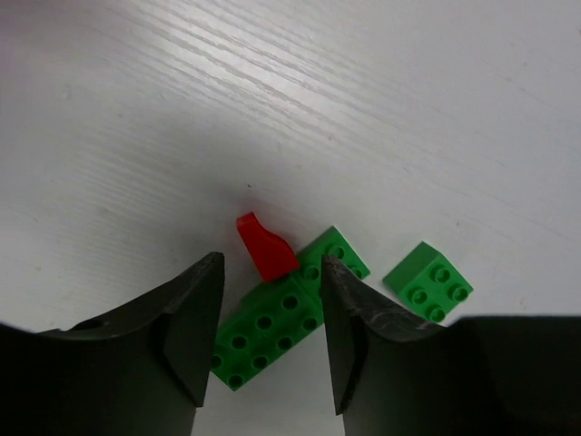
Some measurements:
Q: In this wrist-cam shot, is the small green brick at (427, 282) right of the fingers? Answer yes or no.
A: Yes
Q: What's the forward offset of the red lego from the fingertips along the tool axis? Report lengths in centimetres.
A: 1.5 cm
